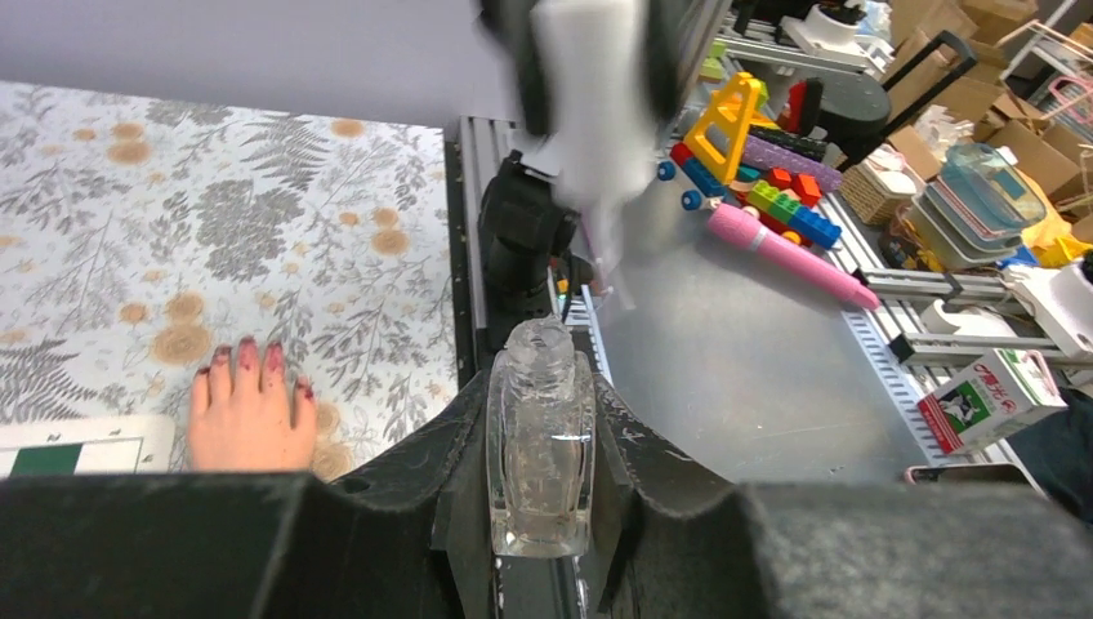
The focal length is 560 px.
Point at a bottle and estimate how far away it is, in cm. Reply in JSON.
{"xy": [540, 402], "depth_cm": 10.2}
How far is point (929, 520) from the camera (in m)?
0.032
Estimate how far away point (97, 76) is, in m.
0.667
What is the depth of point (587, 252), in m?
0.665
